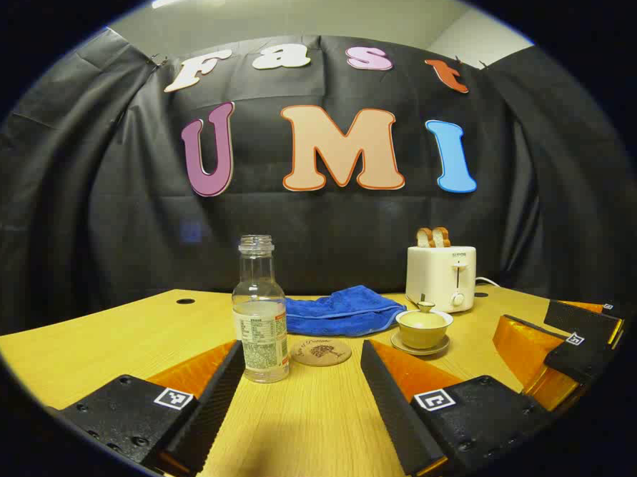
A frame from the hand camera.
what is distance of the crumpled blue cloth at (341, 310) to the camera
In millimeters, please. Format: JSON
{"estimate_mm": 421}
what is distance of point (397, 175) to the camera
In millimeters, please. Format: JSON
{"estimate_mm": 599}
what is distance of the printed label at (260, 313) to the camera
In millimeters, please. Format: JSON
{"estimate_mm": 215}
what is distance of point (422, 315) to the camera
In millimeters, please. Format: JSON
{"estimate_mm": 303}
